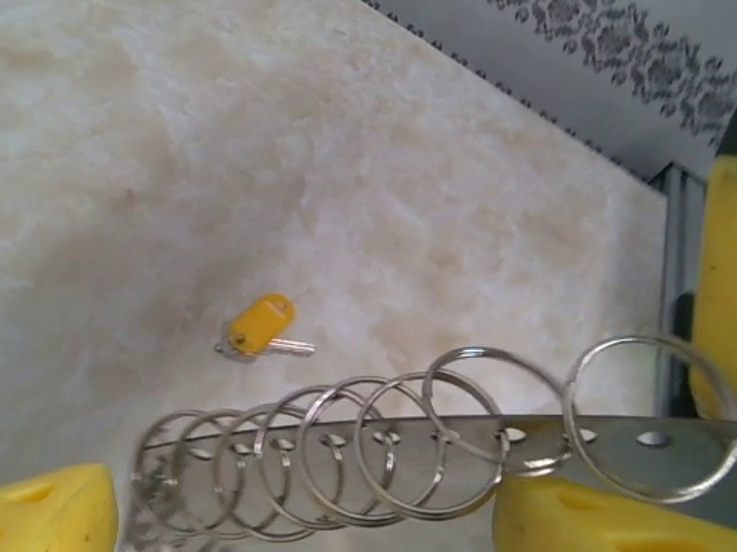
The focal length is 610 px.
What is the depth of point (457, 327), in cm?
39.1
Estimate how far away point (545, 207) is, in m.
0.51
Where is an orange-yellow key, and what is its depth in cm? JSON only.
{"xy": [269, 316], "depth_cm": 33.9}
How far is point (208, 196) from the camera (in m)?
0.38
